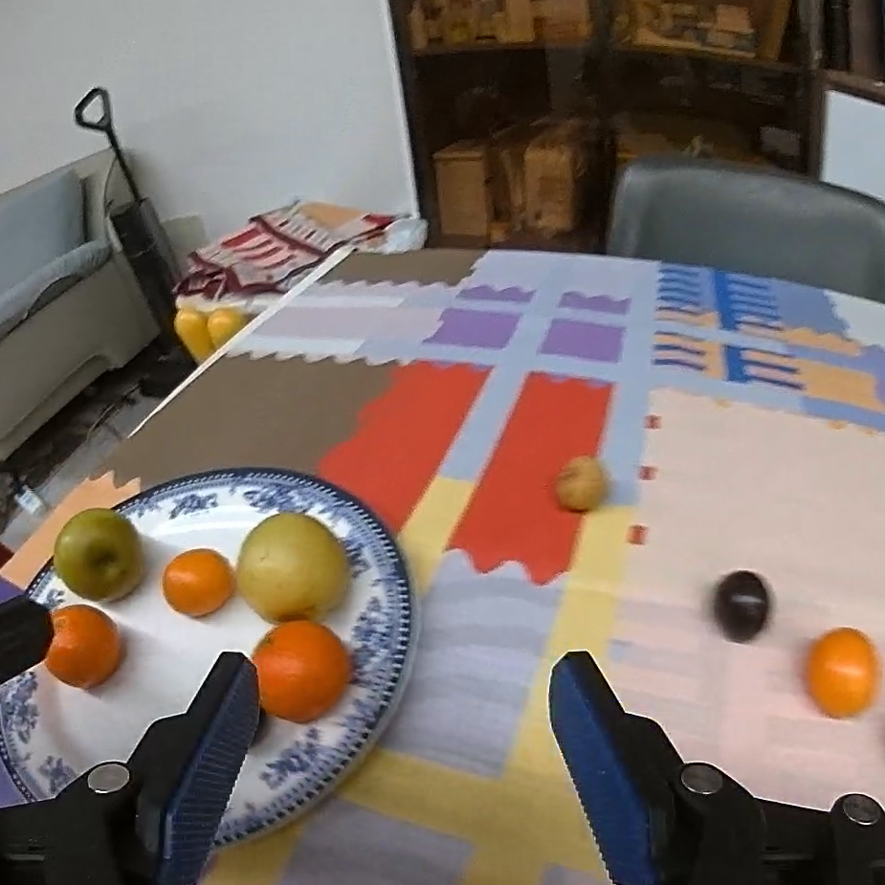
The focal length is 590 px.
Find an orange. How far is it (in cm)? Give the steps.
Pixel: (301, 663)
Opposite edges: (294, 620), (312, 720)
Apparent size = sqrt((312 - 294)**2 + (720 - 620)**2) = 102 px
Real size ~ 3.8 cm
Distance = focal length * real size / apparent size = 590 * 3.8 / 102 = 22.0 cm
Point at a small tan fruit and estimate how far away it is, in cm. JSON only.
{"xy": [584, 481], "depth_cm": 28.0}
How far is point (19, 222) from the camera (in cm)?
172.0
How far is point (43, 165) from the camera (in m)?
1.740
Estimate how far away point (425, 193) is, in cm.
118.0
